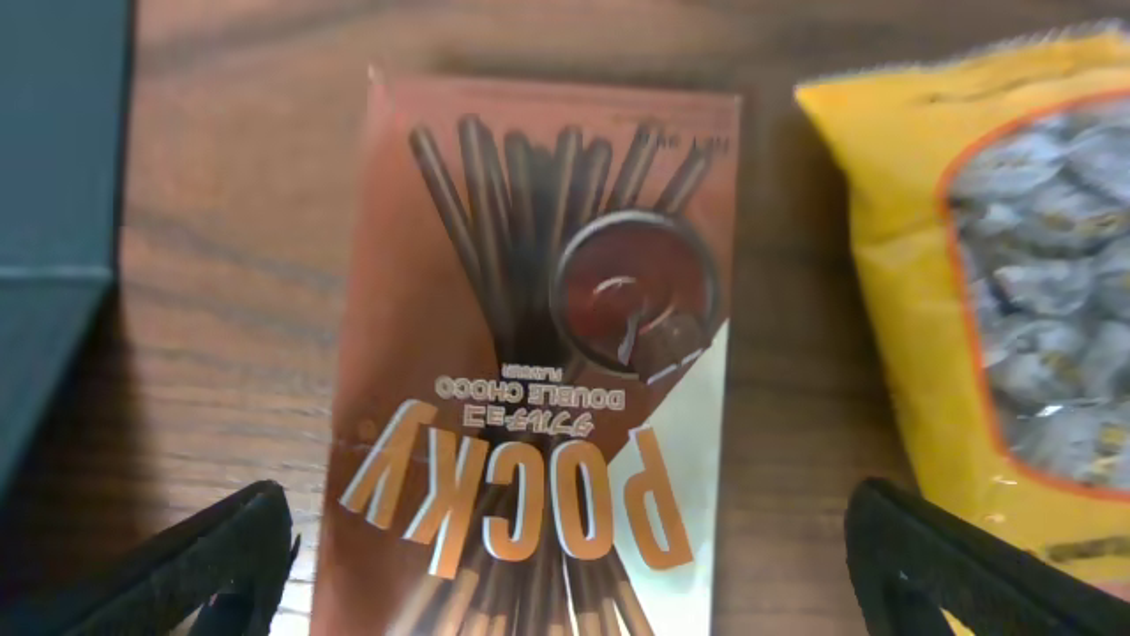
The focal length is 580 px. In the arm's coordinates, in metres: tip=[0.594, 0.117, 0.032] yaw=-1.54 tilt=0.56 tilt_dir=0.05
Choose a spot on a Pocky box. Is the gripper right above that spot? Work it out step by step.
Pocky box: at (549, 355)
Where the gripper would land: (559, 513)
Error right in the picture ≈ -0.002 m
Error up in the picture ≈ 0.028 m
Picture right, in the arm's axes = (cos(yaw), sin(yaw)) = (cos(-1.54), sin(-1.54)) = (0.031, -1.000)
Picture up, in the arm's axes = (-sin(yaw), cos(yaw)) = (1.000, 0.031)
Move = error right * picture right + error up * picture up = -0.002 * (0.031, -1.000) + 0.028 * (1.000, 0.031) = (0.028, 0.003) m
Goal = tip + move = (0.594, 0.117) + (0.028, 0.003) = (0.622, 0.120) m
Length of the move = sqrt(0.028^2 + 0.003^2) = 0.028 m
Lined up (within 0.02 m)? 0.028 >= 0.02, so no
